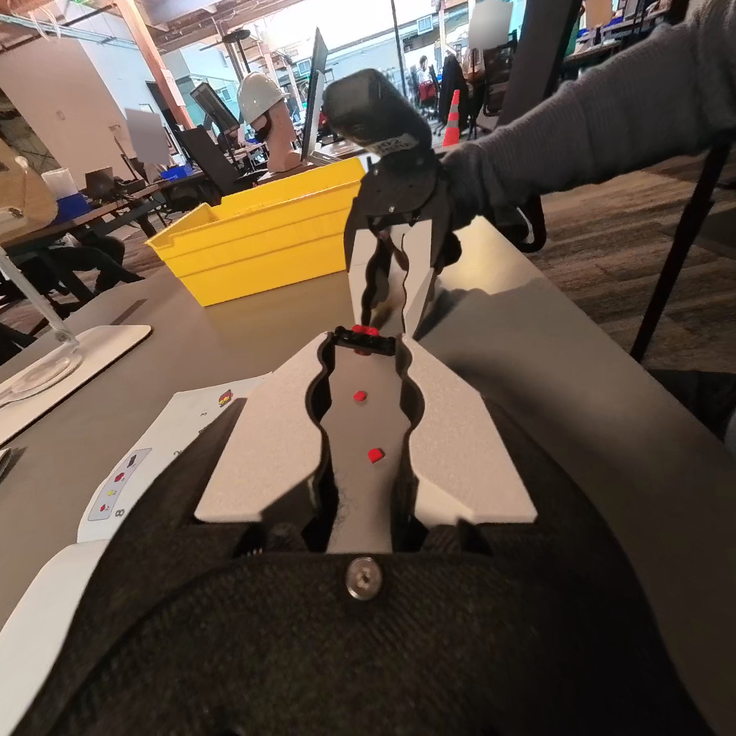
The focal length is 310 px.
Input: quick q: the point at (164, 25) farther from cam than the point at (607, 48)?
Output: yes
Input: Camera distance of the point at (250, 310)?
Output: 40.5 cm
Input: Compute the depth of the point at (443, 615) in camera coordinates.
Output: 4.6 cm
